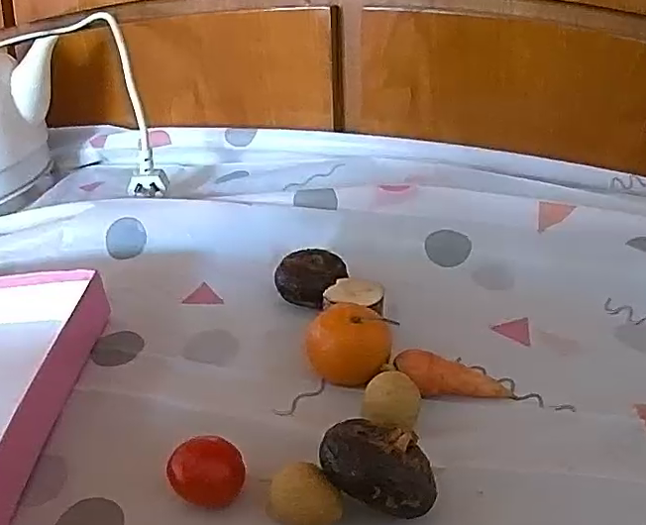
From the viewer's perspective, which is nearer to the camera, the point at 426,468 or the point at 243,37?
the point at 426,468

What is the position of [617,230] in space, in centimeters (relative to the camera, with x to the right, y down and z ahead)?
(20.0, -2.9, 38.5)

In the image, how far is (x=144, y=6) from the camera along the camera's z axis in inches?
21.82

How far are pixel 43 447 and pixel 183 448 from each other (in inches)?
3.23

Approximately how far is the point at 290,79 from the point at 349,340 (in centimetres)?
33.2

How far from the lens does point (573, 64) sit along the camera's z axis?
1.524 feet

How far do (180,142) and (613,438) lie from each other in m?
0.463

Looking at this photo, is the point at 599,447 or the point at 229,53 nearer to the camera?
the point at 599,447

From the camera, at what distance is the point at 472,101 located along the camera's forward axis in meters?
0.508

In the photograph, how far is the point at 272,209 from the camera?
0.428 meters

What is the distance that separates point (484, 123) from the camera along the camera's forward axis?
0.513 metres

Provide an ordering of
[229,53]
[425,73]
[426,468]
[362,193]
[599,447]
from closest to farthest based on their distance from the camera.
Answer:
[426,468] < [599,447] < [362,193] < [425,73] < [229,53]

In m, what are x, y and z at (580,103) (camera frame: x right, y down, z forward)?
(0.212, -0.144, 0.477)

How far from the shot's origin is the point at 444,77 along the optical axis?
0.507 metres

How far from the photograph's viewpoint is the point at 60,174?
23.40 inches

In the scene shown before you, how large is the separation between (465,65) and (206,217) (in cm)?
25.2

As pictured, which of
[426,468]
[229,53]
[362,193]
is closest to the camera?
[426,468]

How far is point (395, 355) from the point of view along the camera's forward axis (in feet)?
1.054

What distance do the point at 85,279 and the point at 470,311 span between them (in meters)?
0.230

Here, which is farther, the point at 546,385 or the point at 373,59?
the point at 373,59

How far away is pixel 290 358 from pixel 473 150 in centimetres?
28.1

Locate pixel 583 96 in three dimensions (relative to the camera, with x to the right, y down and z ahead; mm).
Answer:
(214, -149, 473)

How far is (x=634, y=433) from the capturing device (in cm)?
26.0
